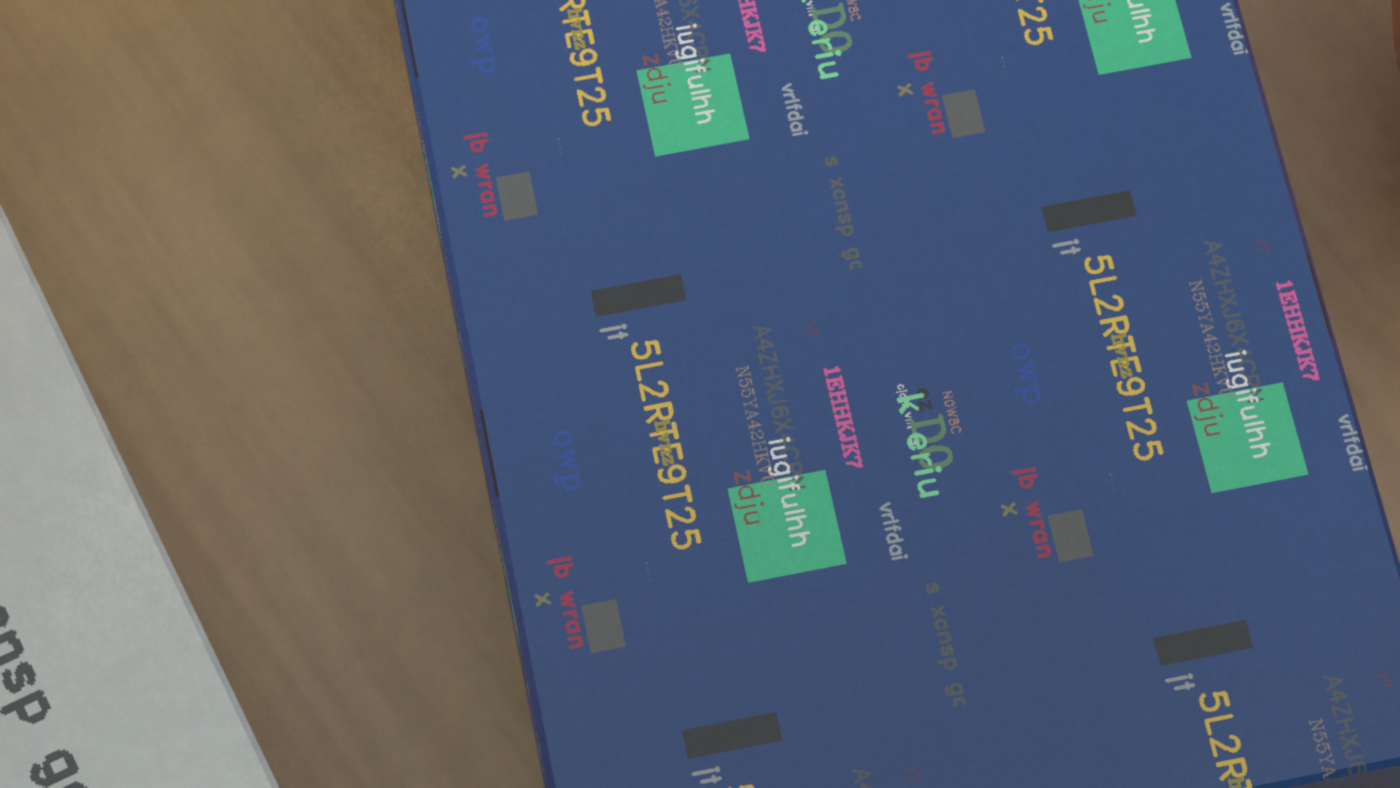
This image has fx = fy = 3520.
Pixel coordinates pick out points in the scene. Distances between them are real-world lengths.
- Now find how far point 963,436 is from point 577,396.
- 4.7 cm.
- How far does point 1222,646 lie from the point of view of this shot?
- 41.5 cm.
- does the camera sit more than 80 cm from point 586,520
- No.
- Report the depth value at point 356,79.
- 51.4 cm.
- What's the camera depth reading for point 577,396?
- 42.6 cm.
